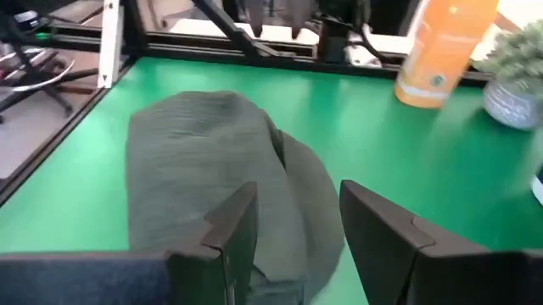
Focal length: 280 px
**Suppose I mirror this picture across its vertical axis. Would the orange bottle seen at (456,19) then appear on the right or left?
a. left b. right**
a.

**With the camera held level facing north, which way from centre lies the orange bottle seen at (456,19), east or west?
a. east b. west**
a.

